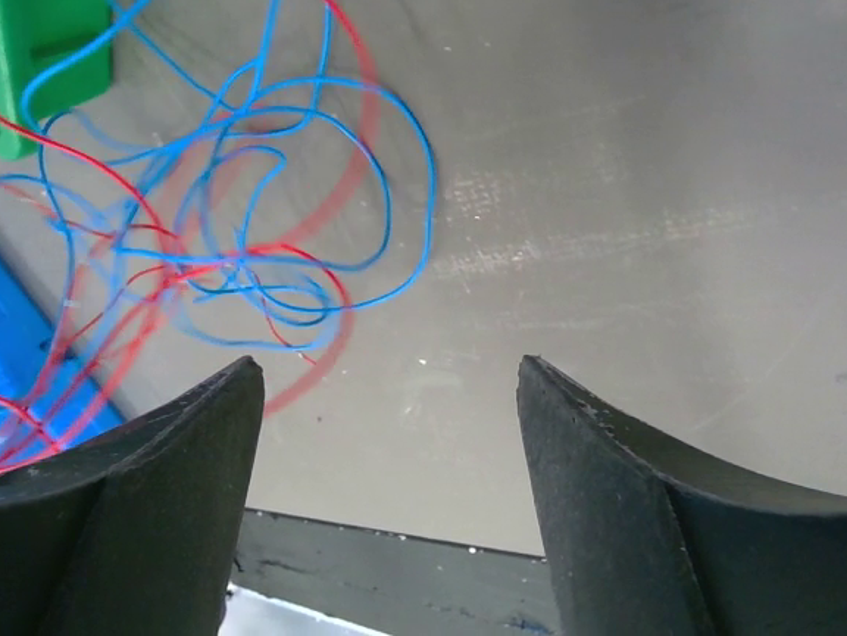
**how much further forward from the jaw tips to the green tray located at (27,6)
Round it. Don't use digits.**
Six inches

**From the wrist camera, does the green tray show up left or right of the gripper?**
Left

